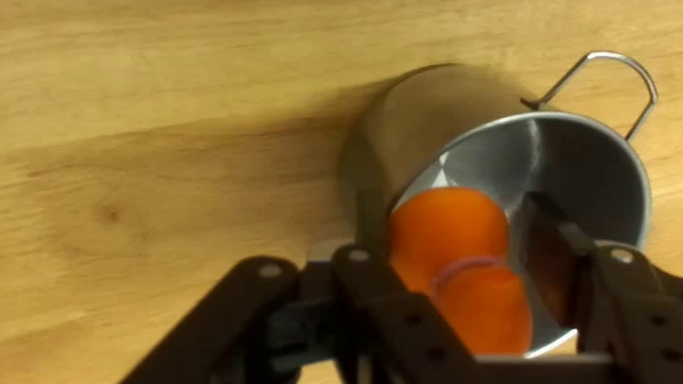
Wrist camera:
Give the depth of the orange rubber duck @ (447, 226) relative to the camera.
15.1 cm.

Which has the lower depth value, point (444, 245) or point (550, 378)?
Point (550, 378).

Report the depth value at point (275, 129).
21.9 cm.

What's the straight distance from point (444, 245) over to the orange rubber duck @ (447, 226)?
0.5 cm.

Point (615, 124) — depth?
25.4 cm.

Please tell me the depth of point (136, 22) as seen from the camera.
19.1 cm.

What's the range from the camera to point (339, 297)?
11.9 cm.

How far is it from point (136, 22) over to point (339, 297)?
12.6 cm.

